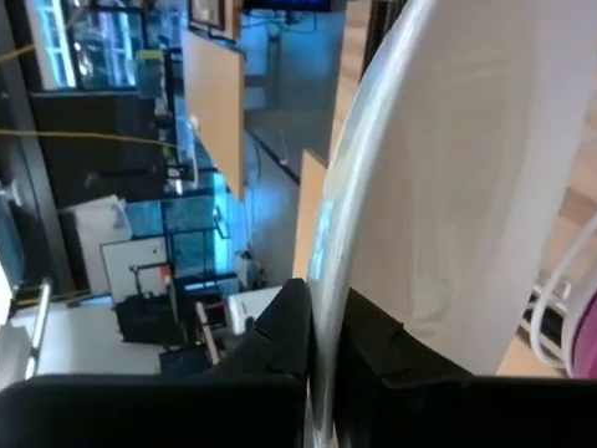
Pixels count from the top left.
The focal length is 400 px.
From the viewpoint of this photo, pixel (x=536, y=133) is 0.2 m away.
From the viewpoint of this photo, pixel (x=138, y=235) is 4.5 m away.
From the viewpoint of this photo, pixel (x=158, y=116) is 4.0 m away.
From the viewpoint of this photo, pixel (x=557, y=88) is 0.2 m away.
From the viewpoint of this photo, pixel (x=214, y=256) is 4.9 m away.
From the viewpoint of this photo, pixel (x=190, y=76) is 3.1 m away.
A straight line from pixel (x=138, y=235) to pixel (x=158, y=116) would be 1.4 m long.
